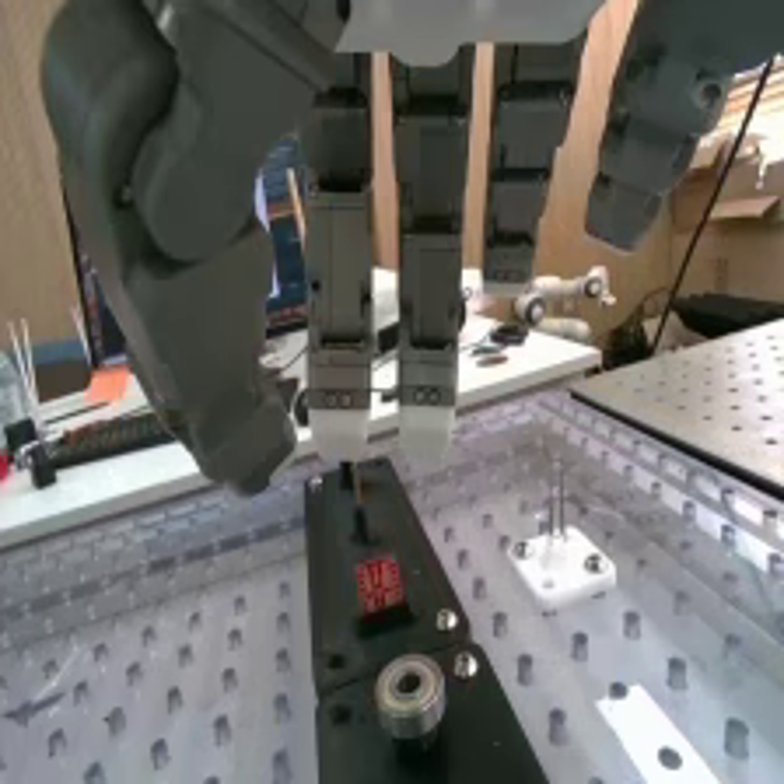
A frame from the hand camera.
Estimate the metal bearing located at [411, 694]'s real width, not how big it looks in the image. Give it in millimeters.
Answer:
roughly 23 mm
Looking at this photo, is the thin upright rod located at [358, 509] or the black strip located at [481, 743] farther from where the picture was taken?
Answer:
the thin upright rod
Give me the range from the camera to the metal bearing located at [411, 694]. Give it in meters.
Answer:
roughly 0.158 m
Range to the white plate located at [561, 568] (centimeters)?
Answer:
roughly 22.5 cm
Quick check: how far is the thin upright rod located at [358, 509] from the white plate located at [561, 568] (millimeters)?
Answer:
roughly 121 mm
